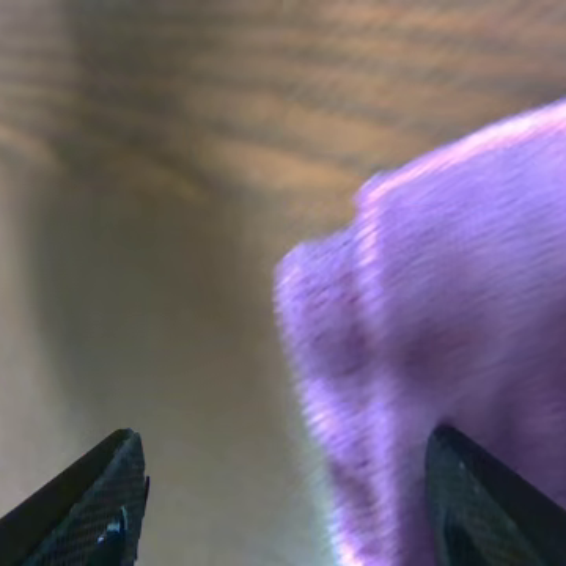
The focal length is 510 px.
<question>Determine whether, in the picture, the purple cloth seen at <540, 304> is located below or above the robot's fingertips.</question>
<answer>above</answer>
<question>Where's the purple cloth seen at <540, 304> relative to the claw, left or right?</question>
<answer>right</answer>
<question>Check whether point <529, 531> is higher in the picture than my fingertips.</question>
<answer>no</answer>
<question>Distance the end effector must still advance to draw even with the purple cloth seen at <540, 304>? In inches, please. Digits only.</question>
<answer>1.2</answer>
